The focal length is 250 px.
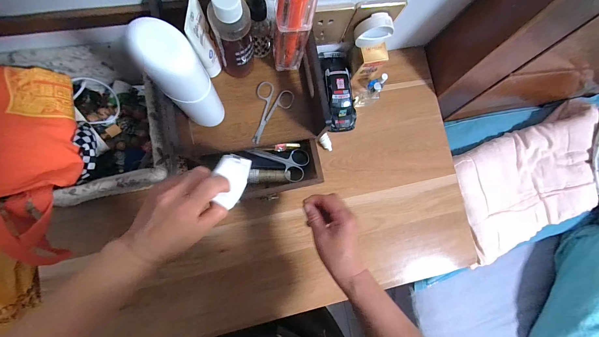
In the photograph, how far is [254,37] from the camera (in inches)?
12.34

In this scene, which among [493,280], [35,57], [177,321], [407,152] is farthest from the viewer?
[493,280]

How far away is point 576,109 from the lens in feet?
2.38

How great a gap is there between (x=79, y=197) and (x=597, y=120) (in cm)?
118.0

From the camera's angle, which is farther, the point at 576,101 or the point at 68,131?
the point at 576,101

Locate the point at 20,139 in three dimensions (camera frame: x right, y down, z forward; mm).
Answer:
(-361, -37, 329)

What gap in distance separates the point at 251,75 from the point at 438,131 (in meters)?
0.42

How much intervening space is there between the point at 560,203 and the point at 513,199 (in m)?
0.17

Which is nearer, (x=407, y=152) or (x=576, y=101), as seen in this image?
(x=407, y=152)

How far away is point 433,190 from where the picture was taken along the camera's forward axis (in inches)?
21.49

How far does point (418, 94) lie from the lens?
560 millimetres

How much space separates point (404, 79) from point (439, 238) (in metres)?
0.35

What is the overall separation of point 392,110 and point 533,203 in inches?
22.32

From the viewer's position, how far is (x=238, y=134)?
0.34 metres

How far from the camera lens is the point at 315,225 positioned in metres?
0.34

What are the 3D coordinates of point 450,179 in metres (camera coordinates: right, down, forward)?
(0.323, 0.023, 0.545)

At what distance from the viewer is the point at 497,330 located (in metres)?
0.85

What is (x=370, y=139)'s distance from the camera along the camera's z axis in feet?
1.77

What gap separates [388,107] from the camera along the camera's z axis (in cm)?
55.5

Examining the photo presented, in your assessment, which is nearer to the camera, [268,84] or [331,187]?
[268,84]

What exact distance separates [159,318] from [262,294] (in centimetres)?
18.2

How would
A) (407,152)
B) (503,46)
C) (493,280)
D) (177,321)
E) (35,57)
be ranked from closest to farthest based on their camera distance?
(35,57) < (503,46) < (177,321) < (407,152) < (493,280)

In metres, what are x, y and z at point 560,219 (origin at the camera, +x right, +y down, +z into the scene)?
(0.784, 0.154, 0.764)
